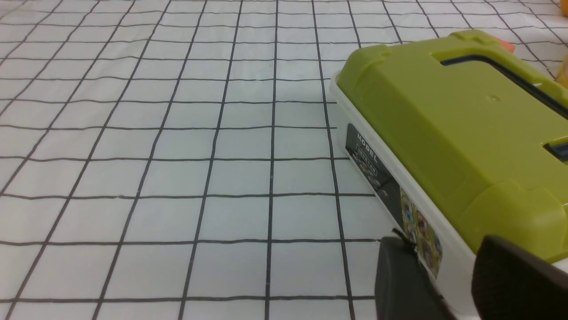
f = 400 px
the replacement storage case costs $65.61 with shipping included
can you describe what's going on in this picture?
a chunky green and white case sits on a white surface marked with a dark grid. dark gripper fingers reach in from the bottom edge, close to the case. a few orange and yellow bits peek in at the upper right.

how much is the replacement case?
the replacement case costs $65.61.

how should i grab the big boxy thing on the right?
grip it firmly by its sides

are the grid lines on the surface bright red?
no, they're dark

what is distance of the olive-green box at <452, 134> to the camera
23.8cm

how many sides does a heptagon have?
seven sides

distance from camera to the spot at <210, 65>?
52.5cm

